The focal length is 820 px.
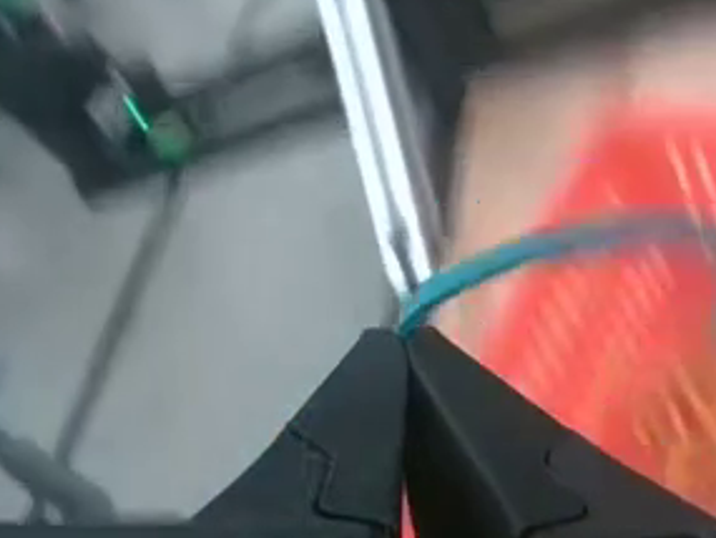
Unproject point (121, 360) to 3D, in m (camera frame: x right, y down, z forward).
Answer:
(-0.556, 0.213, 1.907)

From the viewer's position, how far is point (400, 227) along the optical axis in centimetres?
31.7

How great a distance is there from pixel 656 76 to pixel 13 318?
2.359 m

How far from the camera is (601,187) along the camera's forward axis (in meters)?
0.239

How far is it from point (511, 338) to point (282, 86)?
261 millimetres

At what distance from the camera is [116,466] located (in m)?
1.708

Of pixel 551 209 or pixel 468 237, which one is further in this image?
pixel 468 237

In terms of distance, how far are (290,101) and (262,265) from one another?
1.399 metres

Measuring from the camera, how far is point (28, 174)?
297.3cm

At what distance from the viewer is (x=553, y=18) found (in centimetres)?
34.1

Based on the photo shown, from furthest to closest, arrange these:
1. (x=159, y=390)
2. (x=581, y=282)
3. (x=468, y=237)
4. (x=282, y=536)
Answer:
(x=159, y=390)
(x=468, y=237)
(x=581, y=282)
(x=282, y=536)

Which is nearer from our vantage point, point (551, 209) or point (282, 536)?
point (282, 536)

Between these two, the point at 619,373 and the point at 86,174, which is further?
the point at 86,174

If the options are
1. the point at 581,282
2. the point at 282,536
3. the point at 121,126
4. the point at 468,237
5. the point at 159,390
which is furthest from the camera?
the point at 159,390

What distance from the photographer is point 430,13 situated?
1.118ft

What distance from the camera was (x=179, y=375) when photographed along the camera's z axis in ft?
5.752

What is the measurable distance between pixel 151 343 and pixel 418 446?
1.862 m

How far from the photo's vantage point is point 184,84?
497mm

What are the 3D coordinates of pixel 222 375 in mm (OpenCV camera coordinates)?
(-280, 216, 1676)

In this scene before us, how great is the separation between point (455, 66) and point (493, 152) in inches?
1.90

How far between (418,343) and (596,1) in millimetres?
273

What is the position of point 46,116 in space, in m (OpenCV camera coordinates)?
(-0.182, -0.089, 0.464)

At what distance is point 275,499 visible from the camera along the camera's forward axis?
0.208 feet
